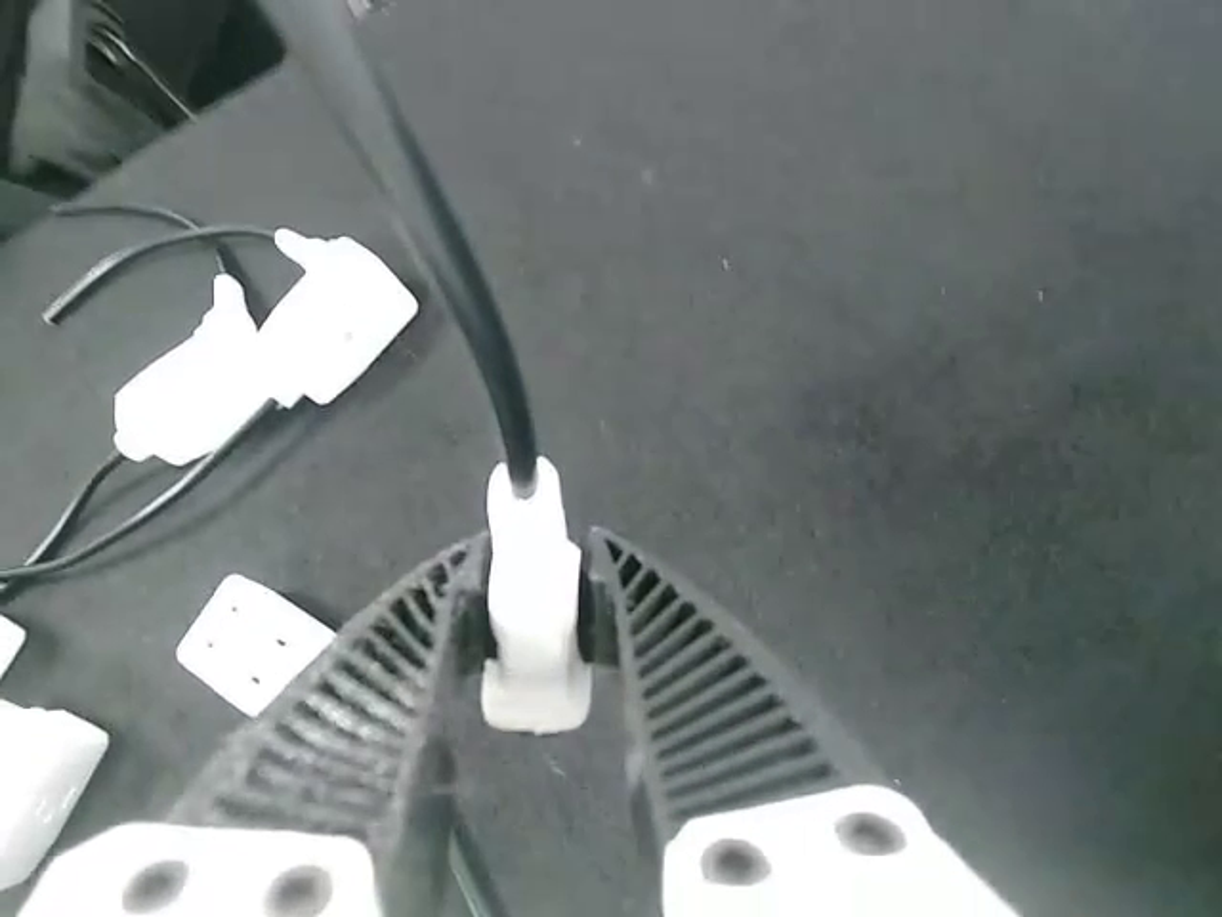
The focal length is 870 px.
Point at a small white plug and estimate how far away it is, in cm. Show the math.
Position in the image: (537, 679)
Opposite edges: (487, 595), (577, 595)
Span in pixels = 577 − 487 = 90 px
Physical span ≈ 1.3 cm
Depth = focal length × physical span / span in pixels = 870 × 1.3 / 90 = 12.6 cm
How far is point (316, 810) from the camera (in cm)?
8.2
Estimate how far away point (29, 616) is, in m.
0.30
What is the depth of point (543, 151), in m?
0.30
